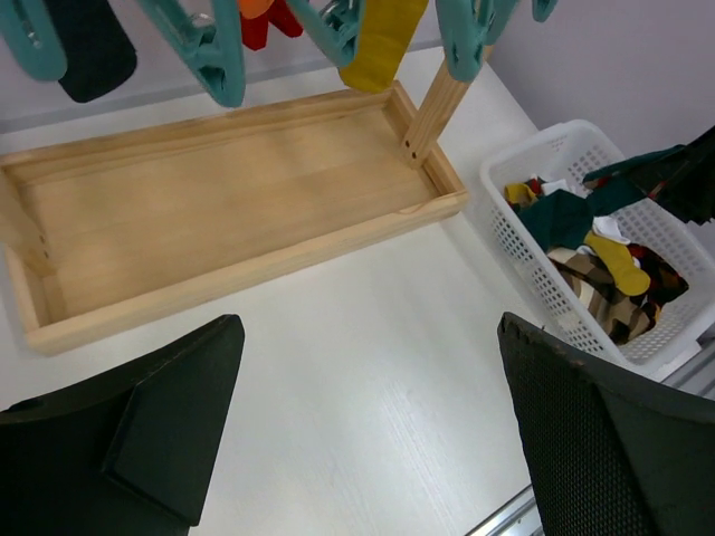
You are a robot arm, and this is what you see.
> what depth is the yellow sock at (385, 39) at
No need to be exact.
The yellow sock at (385, 39) sits about 52 centimeters away.
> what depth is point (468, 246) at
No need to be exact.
Point (468, 246) sits about 67 centimeters away.
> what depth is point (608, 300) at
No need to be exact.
Point (608, 300) sits about 62 centimeters away.
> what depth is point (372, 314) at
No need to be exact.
Point (372, 314) sits about 58 centimeters away.
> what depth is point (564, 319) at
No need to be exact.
Point (564, 319) sits about 59 centimeters away.
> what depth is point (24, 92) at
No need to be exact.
Point (24, 92) sits about 56 centimeters away.
